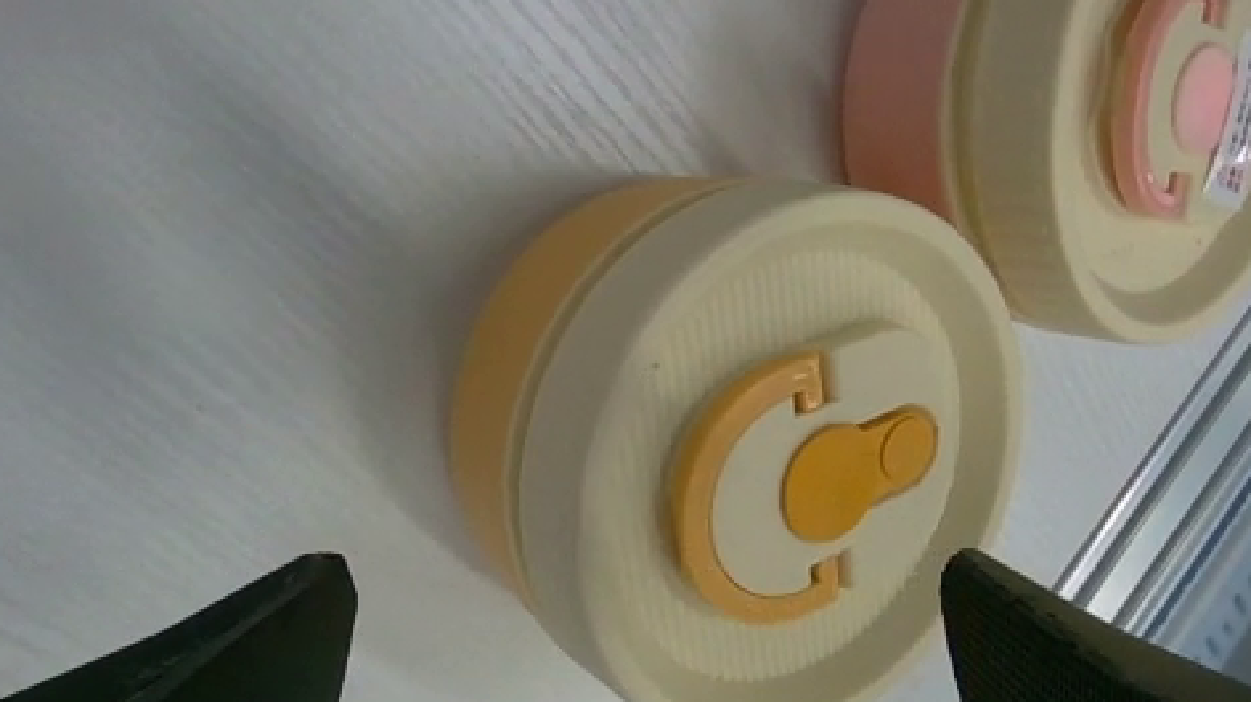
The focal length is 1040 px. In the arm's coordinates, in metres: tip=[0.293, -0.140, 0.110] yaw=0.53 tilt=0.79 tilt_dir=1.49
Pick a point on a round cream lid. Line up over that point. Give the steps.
Round cream lid: at (772, 433)
Where the gripper would land: (485, 478)
Error right in the picture ≈ 0.047 m
Error up in the picture ≈ 0.009 m
Picture right, in the arm's axes = (cos(yaw), sin(yaw)) = (cos(0.53), sin(0.53)) = (0.863, 0.506)
Picture up, in the arm's axes = (-sin(yaw), cos(yaw)) = (-0.506, 0.863)
Move = error right × picture right + error up × picture up = 0.047 × (0.863, 0.506) + 0.009 × (-0.506, 0.863) = (0.036, 0.032) m
New position = tip + move = (0.293, -0.140) + (0.036, 0.032) = (0.329, -0.108) m
Distance to move = √(0.036² + 0.032²) = 0.048 m
Lined up before moving (within 0.02 m)? 0.048 ≥ 0.02, so no
